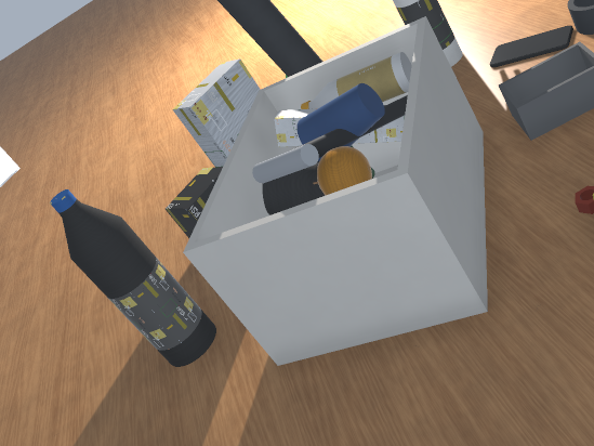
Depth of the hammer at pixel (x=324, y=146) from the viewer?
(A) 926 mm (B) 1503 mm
A
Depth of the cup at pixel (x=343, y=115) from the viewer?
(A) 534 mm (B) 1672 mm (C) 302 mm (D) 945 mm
D
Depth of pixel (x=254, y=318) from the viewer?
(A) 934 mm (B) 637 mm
A
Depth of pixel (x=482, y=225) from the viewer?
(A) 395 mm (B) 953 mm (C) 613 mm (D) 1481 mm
B
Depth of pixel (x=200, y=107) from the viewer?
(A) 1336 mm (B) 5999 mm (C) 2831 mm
A
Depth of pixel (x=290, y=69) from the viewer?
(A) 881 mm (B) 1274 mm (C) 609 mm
B
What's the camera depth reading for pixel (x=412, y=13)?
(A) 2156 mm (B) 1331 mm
B
